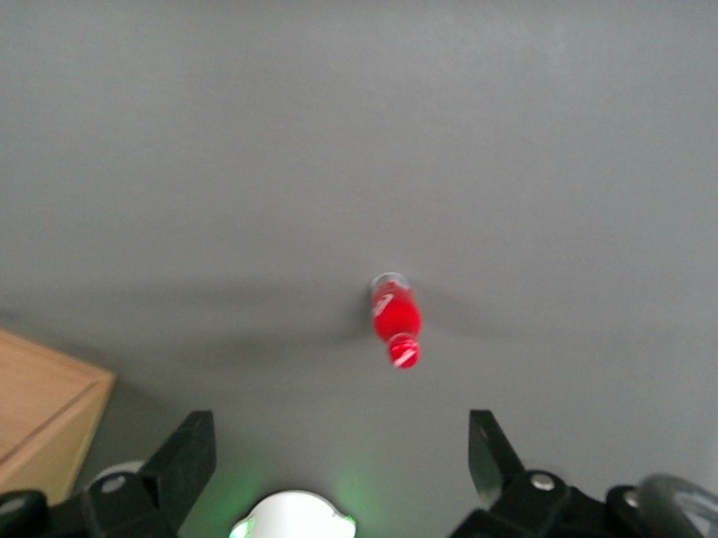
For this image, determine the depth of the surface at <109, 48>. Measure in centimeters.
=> 48.0 cm
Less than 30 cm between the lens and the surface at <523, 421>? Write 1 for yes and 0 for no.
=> 0
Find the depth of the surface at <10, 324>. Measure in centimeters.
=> 55.9 cm
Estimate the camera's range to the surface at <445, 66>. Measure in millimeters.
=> 499 mm
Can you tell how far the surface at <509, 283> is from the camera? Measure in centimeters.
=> 57.3 cm
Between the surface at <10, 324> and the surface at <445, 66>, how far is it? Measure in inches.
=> 25.2 in
